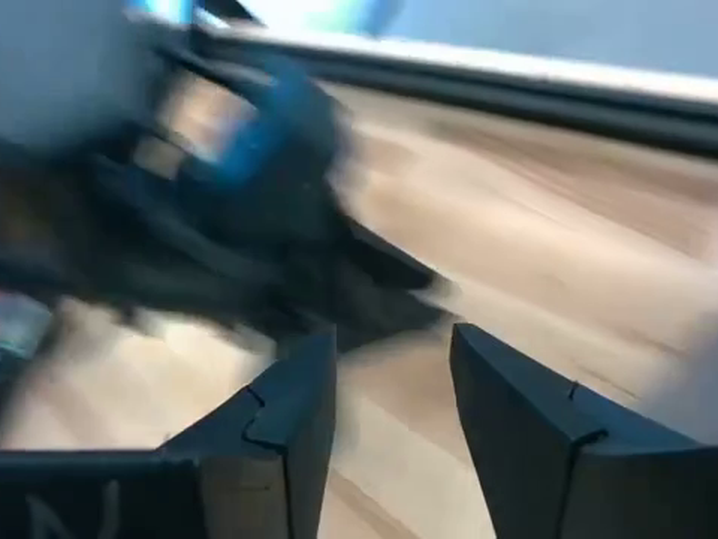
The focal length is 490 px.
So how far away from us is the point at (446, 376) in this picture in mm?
Approximately 270 millimetres
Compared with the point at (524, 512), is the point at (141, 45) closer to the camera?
Nope
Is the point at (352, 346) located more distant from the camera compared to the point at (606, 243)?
Nope
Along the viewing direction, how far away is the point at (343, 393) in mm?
Approximately 303 millimetres
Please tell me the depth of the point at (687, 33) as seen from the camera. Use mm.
Approximately 257 millimetres
